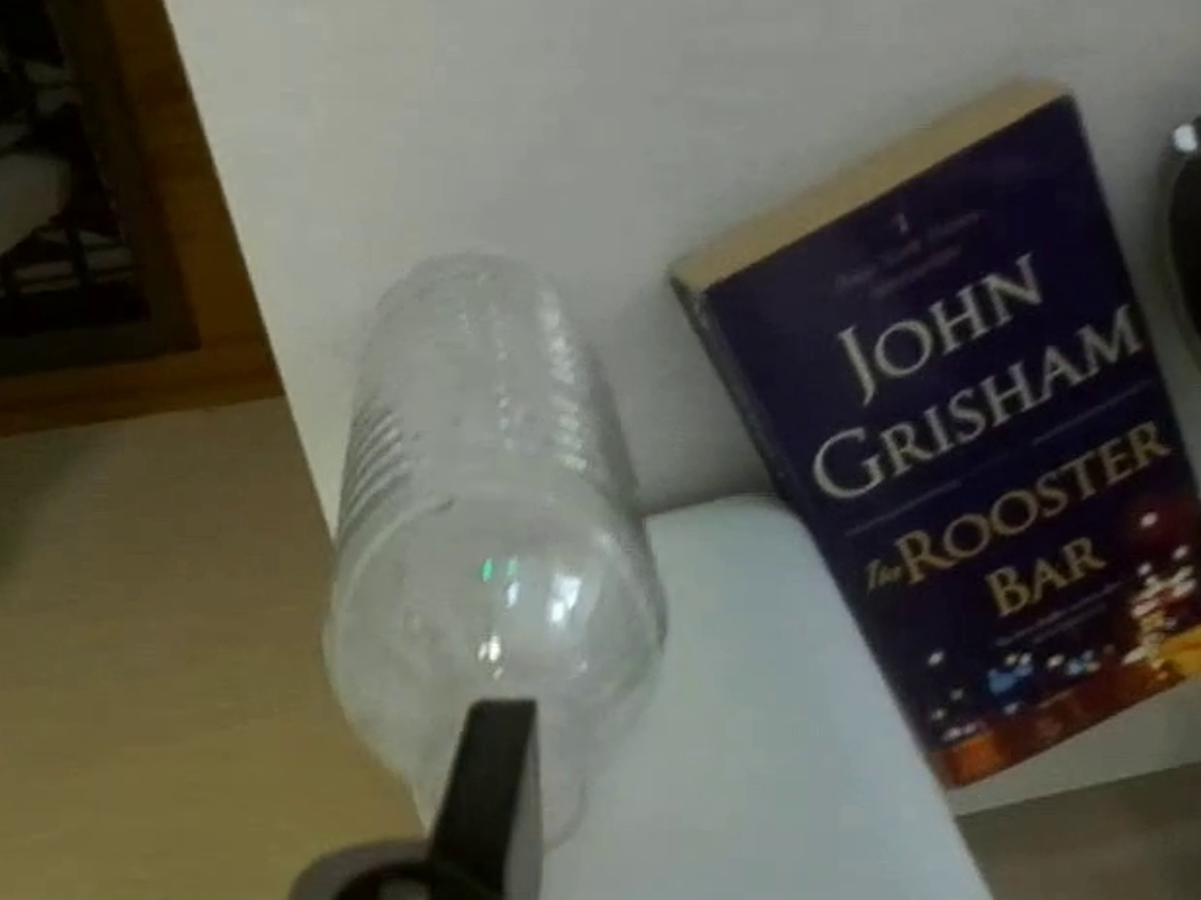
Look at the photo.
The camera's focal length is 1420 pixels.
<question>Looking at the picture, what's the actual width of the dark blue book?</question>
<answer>Roughly 10.4 centimeters.</answer>
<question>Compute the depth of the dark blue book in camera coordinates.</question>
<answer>About 37.1 centimeters.</answer>
